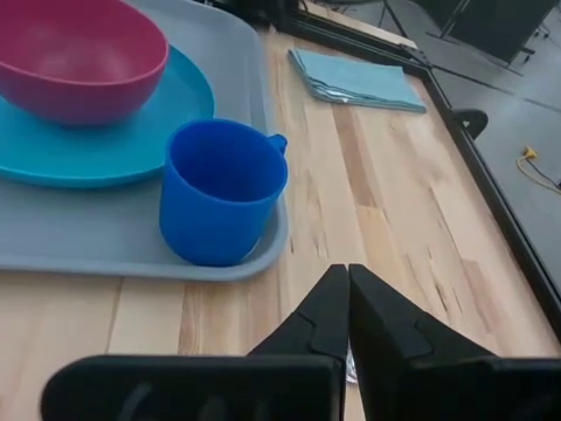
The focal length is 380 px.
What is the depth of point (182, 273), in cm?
28.1
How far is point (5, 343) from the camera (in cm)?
23.2
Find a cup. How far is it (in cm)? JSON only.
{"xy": [227, 165], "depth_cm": 31.8}
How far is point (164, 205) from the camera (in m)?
0.277
